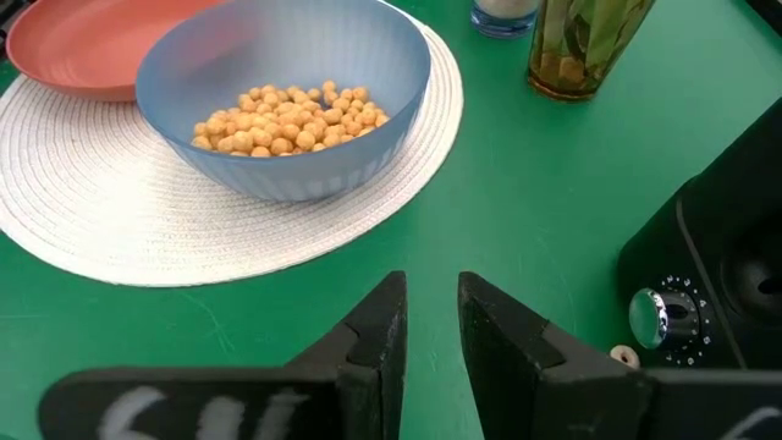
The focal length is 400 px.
### up/down in my cam frame to face the bowl at <284, 43>
up

### Determine if the end effector, advanced 0.1m along its pointing direction, would still be short of the bowl at <284, 43>. (Y/N)
Y

### In which lateral direction, left or right, does the round white woven disc sit relative to the gripper?
left

### How far across, left or right, is the bowl at <284, 43> from the jaws, in m?
0.094m to the left

